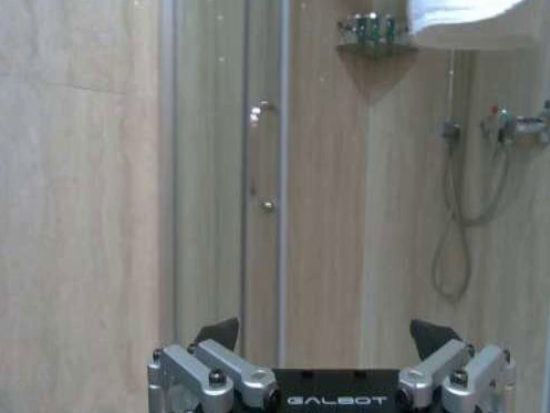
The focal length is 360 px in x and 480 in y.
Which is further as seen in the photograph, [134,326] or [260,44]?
[134,326]

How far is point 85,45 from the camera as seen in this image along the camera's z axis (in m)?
0.885

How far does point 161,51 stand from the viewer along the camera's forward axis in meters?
0.972

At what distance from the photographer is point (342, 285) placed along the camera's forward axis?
4.712ft

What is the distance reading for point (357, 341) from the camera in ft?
4.945

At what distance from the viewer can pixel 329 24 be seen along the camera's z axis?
4.321ft

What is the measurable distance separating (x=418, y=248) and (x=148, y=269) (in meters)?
0.910

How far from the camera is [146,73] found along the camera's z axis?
96.3 cm

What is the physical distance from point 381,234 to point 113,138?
979 mm

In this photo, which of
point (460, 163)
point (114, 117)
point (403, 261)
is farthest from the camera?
point (403, 261)

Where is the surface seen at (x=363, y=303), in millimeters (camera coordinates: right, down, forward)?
(370, 304, 1484)

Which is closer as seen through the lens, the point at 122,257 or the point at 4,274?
the point at 4,274

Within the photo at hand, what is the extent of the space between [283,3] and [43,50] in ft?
1.842

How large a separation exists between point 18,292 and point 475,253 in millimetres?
1246

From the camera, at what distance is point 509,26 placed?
43.8cm

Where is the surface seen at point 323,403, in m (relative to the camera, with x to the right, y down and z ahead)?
(0.017, 0.053, 0.128)

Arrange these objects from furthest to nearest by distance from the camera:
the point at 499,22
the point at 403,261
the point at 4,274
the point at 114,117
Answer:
the point at 403,261, the point at 114,117, the point at 4,274, the point at 499,22

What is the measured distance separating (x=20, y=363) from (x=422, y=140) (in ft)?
4.145

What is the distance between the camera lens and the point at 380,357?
1421 millimetres

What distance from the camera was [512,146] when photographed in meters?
1.026

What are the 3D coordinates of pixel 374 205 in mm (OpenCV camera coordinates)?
(406, -5, 1448)

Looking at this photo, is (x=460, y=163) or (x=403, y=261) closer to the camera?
(x=460, y=163)

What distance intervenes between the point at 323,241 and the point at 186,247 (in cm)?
56.2
